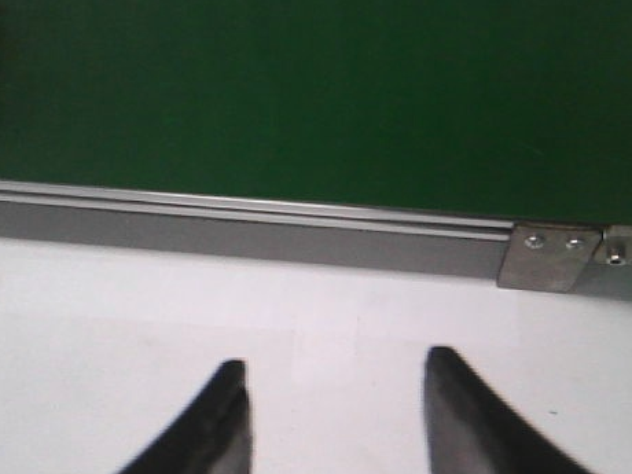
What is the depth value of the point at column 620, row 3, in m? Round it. Around 0.30 metres.
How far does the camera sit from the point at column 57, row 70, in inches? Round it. Maybe 13 inches.
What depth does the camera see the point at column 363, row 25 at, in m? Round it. 0.31 metres, roughly.
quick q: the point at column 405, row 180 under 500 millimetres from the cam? yep
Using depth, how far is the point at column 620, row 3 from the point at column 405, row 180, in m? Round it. That's roughly 0.13 metres.
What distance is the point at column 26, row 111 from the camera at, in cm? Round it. I'd estimate 31 centimetres.
